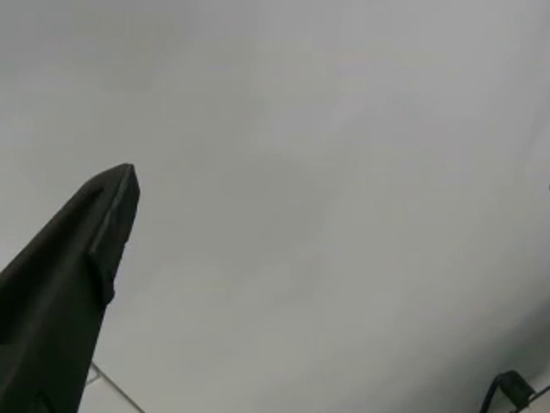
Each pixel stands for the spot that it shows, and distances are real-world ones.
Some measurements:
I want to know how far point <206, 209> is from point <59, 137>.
7.1 cm
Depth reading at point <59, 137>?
19.8 cm
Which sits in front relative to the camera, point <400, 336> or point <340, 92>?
point <340, 92>
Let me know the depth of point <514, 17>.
27.1 cm
